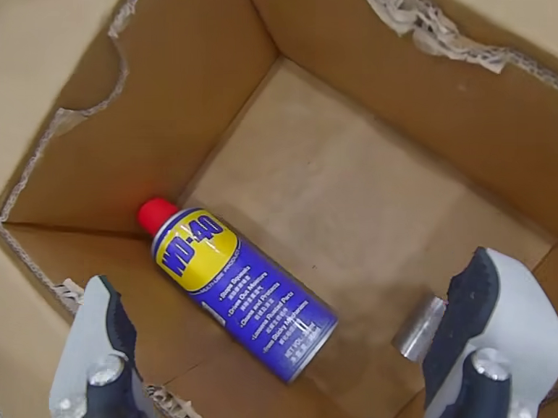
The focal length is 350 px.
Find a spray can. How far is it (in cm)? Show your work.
Position in the image: (244, 293)
Edge pixels: (204, 309), (257, 248)
Span in the image = sqrt((257 - 204)**2 + (309 - 248)**2) = 81 px
Real span ~ 6.2 cm
Distance from the camera = focal length * real span / span in the image = 350 * 6.2 / 81 = 26.8 cm
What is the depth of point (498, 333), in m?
0.079
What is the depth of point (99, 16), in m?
0.185
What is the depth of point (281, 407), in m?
0.239
